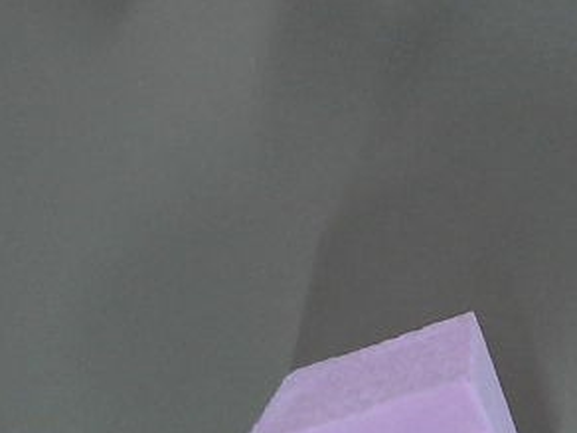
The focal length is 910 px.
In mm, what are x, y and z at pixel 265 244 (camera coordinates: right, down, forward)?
(-7, 8, 288)

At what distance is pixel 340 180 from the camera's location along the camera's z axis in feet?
0.920

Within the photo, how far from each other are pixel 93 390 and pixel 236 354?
4.8 centimetres

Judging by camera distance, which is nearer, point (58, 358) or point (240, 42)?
point (240, 42)

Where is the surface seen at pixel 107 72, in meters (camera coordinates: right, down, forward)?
(-0.056, -0.045, 0.289)

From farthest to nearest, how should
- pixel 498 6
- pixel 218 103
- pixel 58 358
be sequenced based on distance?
pixel 58 358, pixel 218 103, pixel 498 6

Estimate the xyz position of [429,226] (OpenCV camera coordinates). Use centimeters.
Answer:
(4.3, 0.3, 27.7)

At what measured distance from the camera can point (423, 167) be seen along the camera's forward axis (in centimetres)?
27.5

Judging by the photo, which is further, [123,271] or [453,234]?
[123,271]

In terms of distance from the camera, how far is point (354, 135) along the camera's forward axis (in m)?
0.277

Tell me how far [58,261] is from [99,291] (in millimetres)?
16

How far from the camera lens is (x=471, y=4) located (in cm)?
26.4

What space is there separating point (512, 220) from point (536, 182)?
0.044 ft

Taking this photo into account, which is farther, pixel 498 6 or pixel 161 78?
pixel 161 78

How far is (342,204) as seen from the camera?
281 millimetres

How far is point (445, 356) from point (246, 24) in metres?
0.116

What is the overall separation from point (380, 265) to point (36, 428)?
12.3cm

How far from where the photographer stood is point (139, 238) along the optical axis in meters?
0.296

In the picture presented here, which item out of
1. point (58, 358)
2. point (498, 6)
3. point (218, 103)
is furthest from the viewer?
point (58, 358)

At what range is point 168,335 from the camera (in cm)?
29.9

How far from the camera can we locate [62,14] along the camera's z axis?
28.9 centimetres

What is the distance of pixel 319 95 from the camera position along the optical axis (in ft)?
0.911

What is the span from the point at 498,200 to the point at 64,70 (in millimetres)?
140
